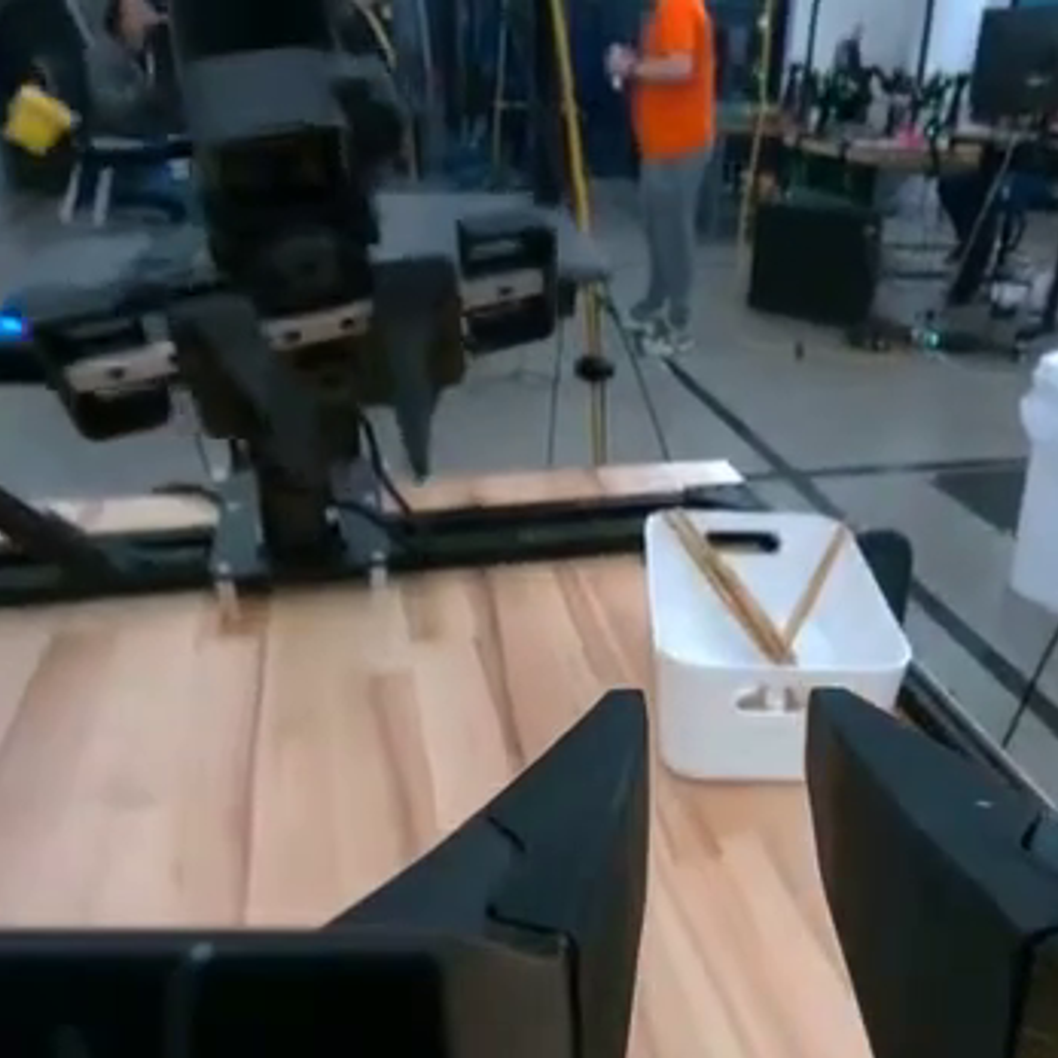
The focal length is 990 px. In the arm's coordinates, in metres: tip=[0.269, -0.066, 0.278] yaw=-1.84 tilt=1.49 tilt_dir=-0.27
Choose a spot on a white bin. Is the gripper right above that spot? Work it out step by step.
White bin: at (727, 690)
Spot straight below the gripper: below the picture
Gap right in the picture ≈ 0.045 m
Gap up in the picture ≈ 0.354 m
Picture right, in the arm's axes = (cos(yaw), sin(yaw)) = (cos(-1.84), sin(-1.84)) = (-0.266, -0.964)
Picture up, in the arm's axes = (-sin(yaw), cos(yaw)) = (0.964, -0.266)
Move = gap right × picture right + gap up × picture up = 0.045 × (-0.266, -0.964) + 0.354 × (0.964, -0.266) = (0.329, -0.138) m
Goal = tip + move = (0.269, -0.066) + (0.329, -0.138) = (0.598, -0.204) m
Distance to move = √(0.329² + (-0.138)²) = 0.357 m
Lined up (within 0.02 m)? 0.357 ≥ 0.02, so no
